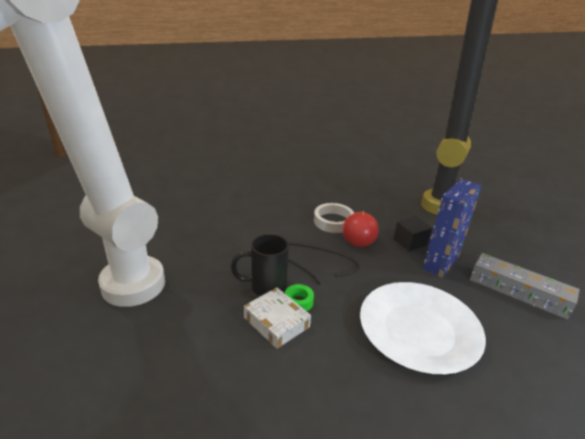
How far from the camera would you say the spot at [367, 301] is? 74.1 centimeters
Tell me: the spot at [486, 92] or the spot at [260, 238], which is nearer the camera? the spot at [260, 238]
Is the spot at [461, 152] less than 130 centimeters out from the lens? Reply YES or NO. YES
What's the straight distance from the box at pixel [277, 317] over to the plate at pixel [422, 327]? 24.9 centimeters
